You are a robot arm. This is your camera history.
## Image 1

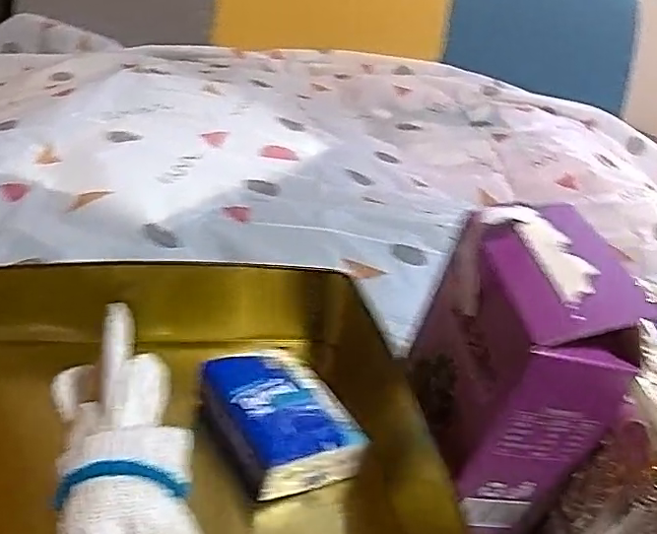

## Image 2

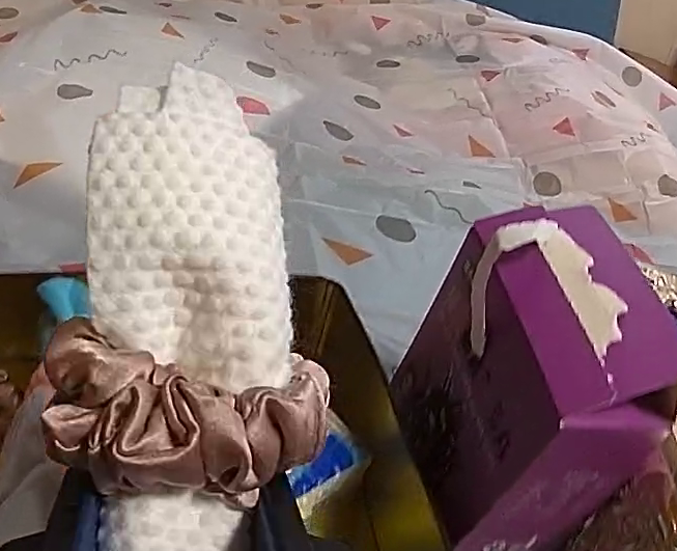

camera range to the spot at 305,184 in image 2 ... 48 centimetres
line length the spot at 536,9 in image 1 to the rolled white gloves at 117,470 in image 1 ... 107 centimetres
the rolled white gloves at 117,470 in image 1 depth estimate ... 20 centimetres
